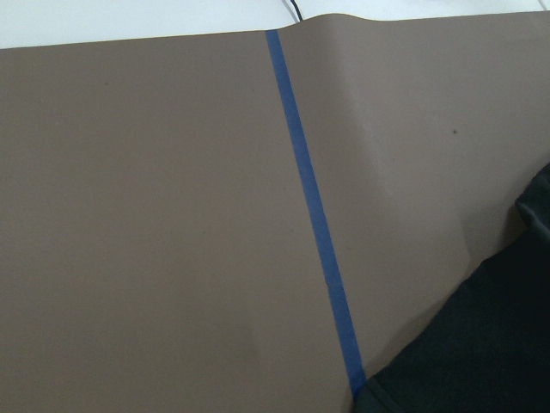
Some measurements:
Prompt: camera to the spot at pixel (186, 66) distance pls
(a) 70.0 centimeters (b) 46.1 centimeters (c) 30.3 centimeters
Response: c

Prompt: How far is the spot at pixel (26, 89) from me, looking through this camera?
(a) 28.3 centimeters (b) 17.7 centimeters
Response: a

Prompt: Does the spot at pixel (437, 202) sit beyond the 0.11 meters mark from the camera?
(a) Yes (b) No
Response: a

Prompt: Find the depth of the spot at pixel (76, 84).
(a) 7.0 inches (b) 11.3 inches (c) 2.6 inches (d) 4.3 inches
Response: b

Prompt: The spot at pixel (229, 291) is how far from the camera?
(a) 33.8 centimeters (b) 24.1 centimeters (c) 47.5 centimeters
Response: b

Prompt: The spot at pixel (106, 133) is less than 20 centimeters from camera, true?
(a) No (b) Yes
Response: a

